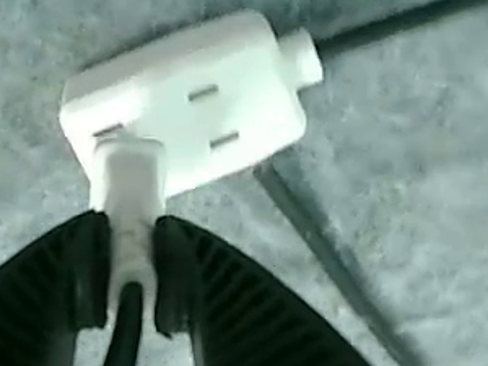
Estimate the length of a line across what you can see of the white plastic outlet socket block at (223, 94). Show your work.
Physical span ≈ 5.6 cm
Edge pixels: (76, 154), (318, 57)
Span in the image = √((318 − 76)² + (154 − 57)²) = 261 px
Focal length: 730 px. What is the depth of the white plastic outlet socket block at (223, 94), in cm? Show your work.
Depth = focal length × physical span ÷ span in the image = 730 × 5.6 ÷ 261 = 15.7 cm
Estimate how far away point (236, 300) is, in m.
0.103
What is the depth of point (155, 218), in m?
0.128
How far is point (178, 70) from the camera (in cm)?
15.1
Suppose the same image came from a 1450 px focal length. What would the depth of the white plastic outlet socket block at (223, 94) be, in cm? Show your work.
Depth = focal length × physical span ÷ span in the image = 1450 × 5.6 ÷ 261 = 31.1 cm
